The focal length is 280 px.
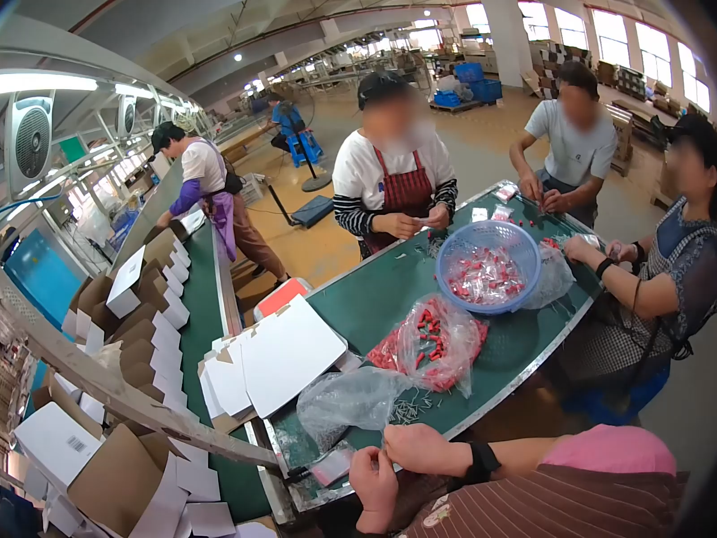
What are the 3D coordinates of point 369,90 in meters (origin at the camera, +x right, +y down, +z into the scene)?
(0.038, -0.493, 0.649)

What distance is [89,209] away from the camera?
1415 mm

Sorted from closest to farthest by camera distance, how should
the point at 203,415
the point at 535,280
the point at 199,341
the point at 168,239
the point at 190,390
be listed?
the point at 535,280, the point at 203,415, the point at 190,390, the point at 199,341, the point at 168,239

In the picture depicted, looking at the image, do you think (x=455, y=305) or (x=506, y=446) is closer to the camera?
(x=506, y=446)

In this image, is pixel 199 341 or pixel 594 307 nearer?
pixel 594 307

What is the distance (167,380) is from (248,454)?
40.2 centimetres

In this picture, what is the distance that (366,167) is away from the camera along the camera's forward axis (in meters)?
0.894

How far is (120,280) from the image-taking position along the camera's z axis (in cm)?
81.0

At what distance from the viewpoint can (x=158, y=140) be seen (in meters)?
1.183

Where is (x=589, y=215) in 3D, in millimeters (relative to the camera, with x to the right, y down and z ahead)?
(1142, -268, 977)

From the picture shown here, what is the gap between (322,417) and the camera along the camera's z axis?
548mm

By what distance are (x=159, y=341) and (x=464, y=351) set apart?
0.936 metres

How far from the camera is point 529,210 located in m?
0.879

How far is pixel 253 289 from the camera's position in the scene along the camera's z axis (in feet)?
7.301

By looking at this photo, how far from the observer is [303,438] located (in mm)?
562

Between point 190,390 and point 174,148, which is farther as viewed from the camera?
point 174,148

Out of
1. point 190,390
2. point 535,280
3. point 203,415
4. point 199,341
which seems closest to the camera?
point 535,280

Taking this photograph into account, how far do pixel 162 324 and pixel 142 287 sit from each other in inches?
9.84

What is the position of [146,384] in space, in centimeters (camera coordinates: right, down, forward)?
(-58.5, 32.2, 54.8)

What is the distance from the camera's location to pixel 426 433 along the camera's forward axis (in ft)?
1.209

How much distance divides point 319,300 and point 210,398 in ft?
1.503

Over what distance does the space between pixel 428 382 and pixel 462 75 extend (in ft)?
19.640

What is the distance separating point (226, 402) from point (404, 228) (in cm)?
71.6
